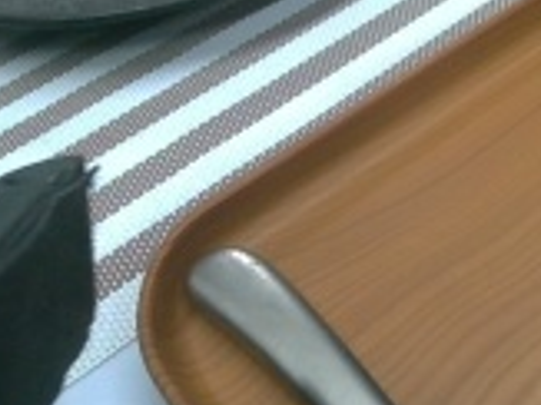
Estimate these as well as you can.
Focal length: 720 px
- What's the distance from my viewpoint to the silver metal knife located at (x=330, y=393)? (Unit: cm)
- approximately 14.2 centimetres
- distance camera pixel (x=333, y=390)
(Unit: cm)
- approximately 14.2 centimetres
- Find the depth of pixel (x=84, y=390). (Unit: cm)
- approximately 16.0 centimetres
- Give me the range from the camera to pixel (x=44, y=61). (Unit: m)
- approximately 0.245 metres
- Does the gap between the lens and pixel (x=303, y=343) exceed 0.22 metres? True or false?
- false
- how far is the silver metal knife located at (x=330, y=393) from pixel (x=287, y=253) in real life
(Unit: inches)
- approximately 1.5 inches
